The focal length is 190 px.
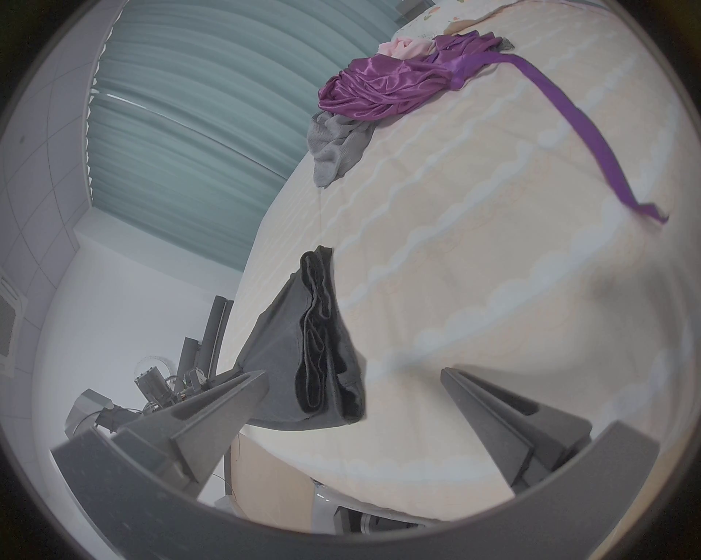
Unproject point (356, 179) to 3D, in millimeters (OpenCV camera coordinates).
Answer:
(10, -166, 288)

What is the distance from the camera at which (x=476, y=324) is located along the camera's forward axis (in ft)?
0.307

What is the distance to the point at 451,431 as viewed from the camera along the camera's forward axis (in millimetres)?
79

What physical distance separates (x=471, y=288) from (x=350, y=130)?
363mm

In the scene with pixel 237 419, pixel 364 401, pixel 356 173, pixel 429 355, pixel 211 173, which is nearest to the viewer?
pixel 237 419

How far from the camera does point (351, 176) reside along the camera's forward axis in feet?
1.009

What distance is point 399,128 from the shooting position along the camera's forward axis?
0.243m

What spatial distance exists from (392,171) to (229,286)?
107.99 inches

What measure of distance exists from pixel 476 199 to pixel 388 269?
91mm

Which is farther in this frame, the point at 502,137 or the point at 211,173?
the point at 211,173

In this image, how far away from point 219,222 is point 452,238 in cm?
242.3

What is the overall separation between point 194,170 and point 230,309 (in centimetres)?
170.3

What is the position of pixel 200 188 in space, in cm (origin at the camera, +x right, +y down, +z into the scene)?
(-150.7, -92.9, 148.2)

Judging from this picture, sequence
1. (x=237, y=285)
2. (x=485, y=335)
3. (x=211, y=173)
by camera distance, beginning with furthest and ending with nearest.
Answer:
(x=237, y=285), (x=211, y=173), (x=485, y=335)

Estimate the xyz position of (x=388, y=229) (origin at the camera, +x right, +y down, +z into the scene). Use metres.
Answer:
(0.038, -0.051, 0.183)

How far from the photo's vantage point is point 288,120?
1.145 meters

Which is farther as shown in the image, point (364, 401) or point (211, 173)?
point (211, 173)

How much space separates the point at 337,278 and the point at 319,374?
10.9 cm

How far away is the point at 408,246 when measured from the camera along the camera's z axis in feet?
0.508

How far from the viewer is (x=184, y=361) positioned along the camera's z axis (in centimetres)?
160.8

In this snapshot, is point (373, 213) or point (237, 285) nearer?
point (373, 213)

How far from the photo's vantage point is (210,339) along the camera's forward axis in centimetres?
189.1

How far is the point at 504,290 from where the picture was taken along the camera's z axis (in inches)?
3.42
